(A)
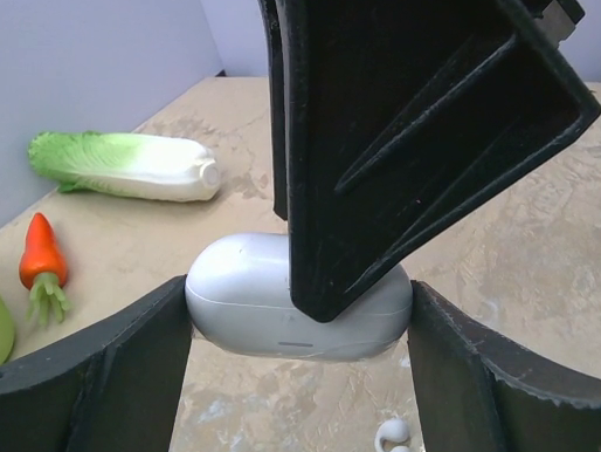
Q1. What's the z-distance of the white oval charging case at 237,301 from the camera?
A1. 4.9 inches.

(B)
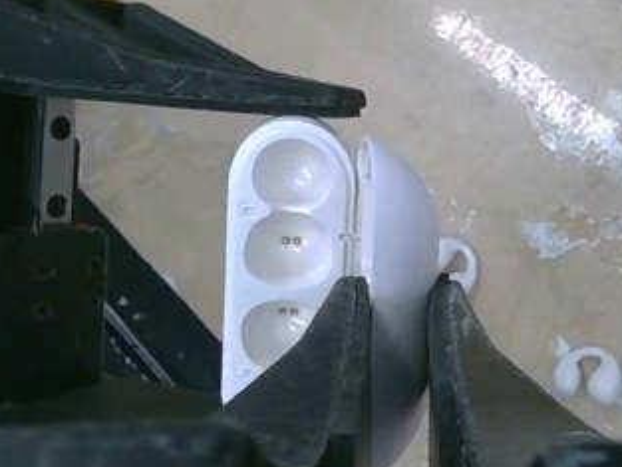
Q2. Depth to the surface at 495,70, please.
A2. 13.9 inches.

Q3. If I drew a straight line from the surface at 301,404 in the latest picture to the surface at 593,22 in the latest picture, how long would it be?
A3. 11.8 inches.

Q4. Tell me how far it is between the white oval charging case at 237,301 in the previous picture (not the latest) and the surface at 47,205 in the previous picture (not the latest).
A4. 24.2 inches.

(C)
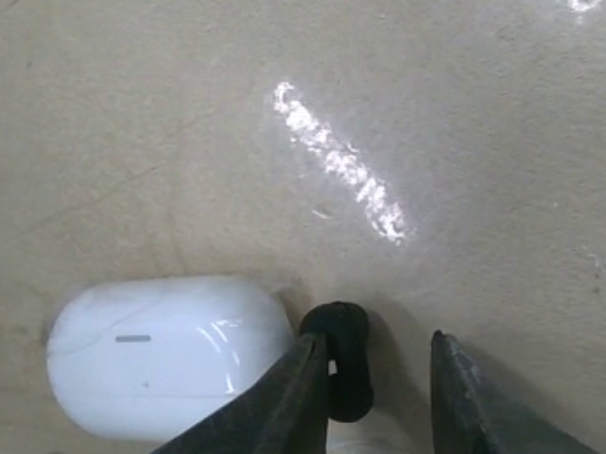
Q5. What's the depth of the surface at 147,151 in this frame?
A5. 7.3 inches.

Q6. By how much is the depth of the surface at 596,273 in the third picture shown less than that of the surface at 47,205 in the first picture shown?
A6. 19.9 inches.

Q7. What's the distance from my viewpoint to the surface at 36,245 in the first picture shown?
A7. 19.9 inches.

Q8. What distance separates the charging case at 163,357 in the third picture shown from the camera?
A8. 6.2 inches.

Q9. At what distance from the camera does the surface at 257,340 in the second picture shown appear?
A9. 6.1 inches.

